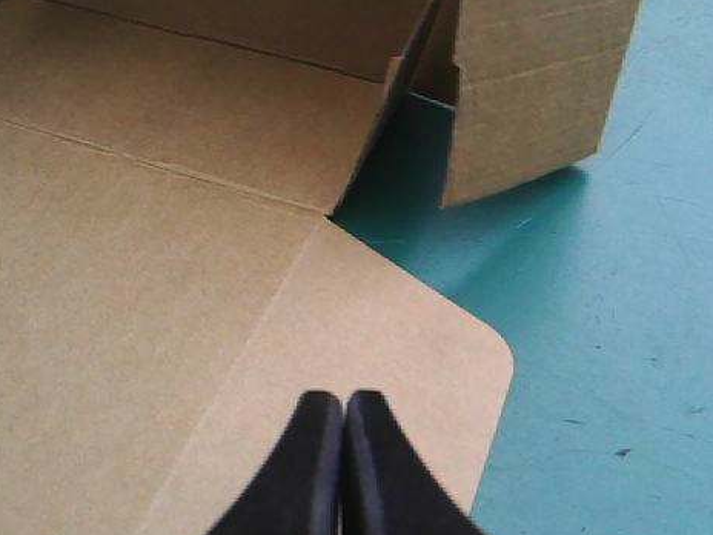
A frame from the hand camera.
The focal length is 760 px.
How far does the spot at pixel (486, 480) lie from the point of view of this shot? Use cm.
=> 26.4 cm
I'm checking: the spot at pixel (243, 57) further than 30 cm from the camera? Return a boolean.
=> true
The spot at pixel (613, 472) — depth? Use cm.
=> 26.6 cm
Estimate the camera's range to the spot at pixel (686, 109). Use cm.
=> 37.9 cm
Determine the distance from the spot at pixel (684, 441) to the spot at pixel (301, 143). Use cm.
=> 20.9 cm
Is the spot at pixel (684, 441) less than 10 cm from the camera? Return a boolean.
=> false
